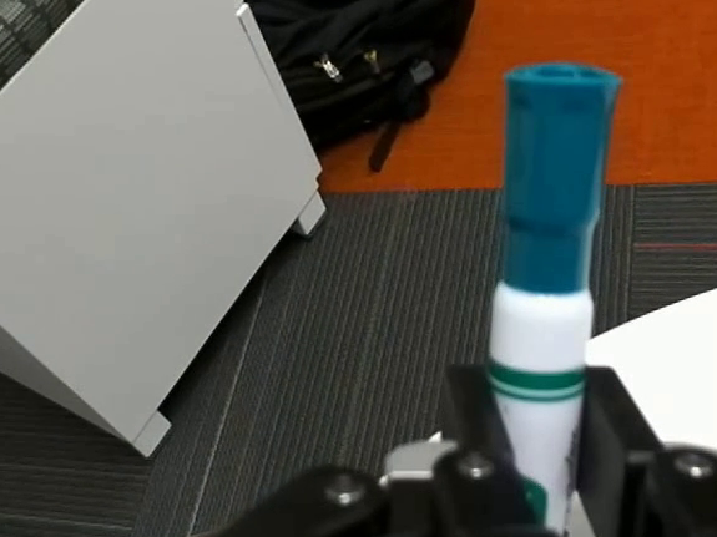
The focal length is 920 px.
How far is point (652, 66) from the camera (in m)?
1.301
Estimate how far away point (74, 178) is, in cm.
90.5
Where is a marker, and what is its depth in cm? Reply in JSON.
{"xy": [561, 95], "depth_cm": 13.5}
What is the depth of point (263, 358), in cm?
118.5
